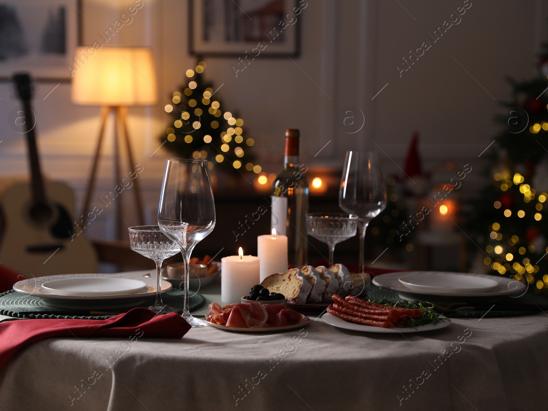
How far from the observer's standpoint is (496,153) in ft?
12.7

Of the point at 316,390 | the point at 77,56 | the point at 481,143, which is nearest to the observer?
the point at 316,390

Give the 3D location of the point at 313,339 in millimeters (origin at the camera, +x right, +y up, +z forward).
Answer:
(71, -243, 1078)

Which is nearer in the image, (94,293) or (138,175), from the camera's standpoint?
(94,293)

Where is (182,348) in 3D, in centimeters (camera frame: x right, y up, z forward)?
(-15, -24, 101)

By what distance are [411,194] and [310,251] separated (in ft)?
2.82

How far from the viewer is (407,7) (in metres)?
4.39

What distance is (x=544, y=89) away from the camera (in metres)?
3.49

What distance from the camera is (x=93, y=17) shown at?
4234 millimetres

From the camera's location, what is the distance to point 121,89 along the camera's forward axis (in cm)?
364

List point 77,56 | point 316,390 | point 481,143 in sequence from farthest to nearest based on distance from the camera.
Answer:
point 481,143, point 77,56, point 316,390

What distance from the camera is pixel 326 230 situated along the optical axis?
1.46 metres

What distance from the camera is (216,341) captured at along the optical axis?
1061 millimetres

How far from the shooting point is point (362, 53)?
4.42 m

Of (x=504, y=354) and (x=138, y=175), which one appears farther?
(x=138, y=175)

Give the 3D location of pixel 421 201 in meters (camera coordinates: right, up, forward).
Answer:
(1.00, 0.03, 4.04)

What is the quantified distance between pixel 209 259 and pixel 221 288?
0.91 ft

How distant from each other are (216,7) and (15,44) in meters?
1.46

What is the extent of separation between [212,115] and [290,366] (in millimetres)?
3367

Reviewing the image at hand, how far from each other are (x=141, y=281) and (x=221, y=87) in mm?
3124

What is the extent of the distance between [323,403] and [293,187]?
2.22ft

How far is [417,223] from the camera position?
4.13 m
